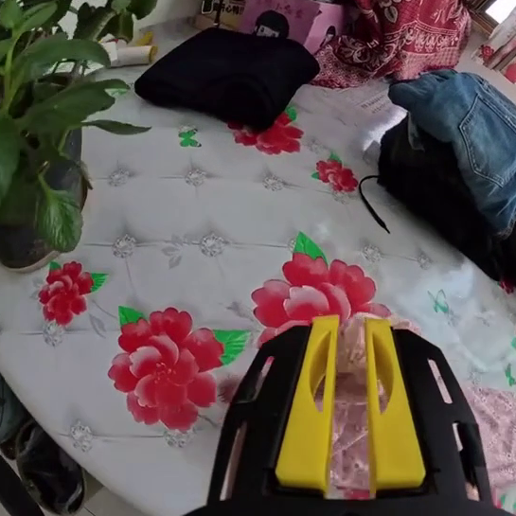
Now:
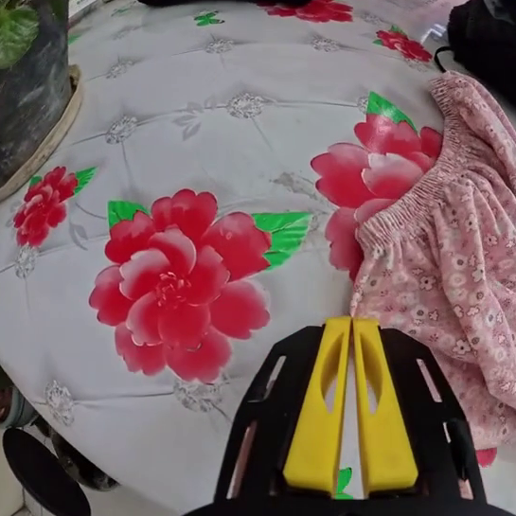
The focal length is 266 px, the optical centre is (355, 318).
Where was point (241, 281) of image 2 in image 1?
[206, 373]
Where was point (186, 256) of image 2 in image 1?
[173, 353]
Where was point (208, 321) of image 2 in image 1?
[185, 395]
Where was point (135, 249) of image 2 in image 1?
[140, 344]
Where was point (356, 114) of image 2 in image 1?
[285, 253]
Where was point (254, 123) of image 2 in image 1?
[216, 261]
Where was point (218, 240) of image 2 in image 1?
[192, 345]
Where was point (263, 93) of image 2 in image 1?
[224, 233]
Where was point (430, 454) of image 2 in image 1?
on the gripper
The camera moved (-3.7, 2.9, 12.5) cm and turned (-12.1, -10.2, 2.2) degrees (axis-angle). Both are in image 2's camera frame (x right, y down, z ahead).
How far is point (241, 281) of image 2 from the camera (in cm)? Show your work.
Match in image 1: (206, 373)
Lens distortion: too large to triangulate
Depth ~ 15.8 cm
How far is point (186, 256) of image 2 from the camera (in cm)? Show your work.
Match in image 1: (173, 353)
Lens distortion: too large to triangulate
Depth ~ 14.9 cm
